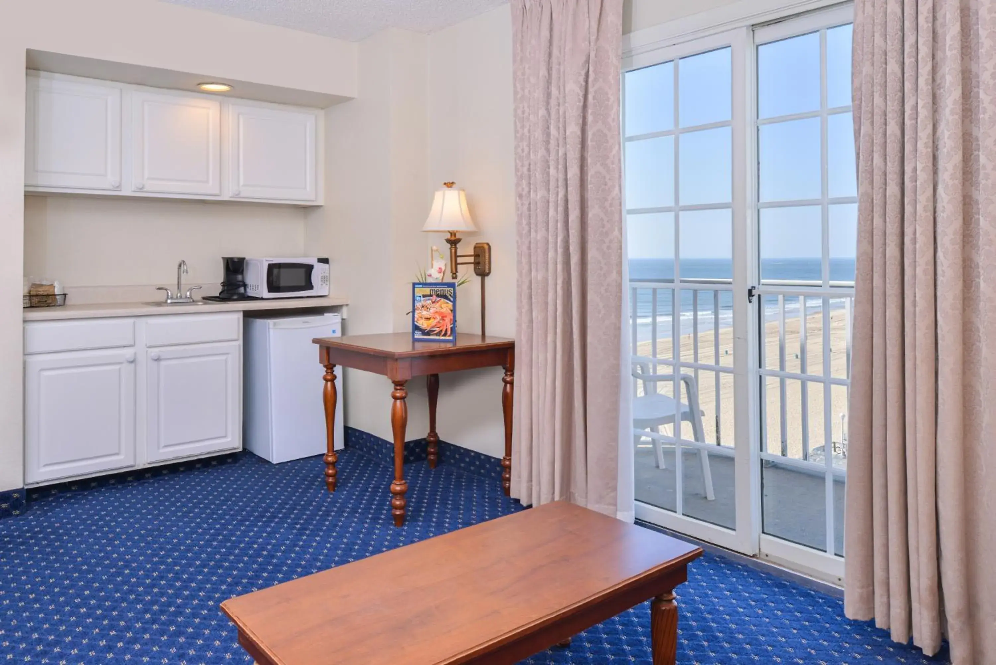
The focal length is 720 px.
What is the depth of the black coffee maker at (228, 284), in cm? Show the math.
Edge pixels: (225, 256), (225, 301)
True span ≈ 26.5 cm
Span in the image = 301 - 256 = 45 px
Distance from the camera = focal length · true span / span in the image = 720 · 26.5 / 45 = 424.0 cm
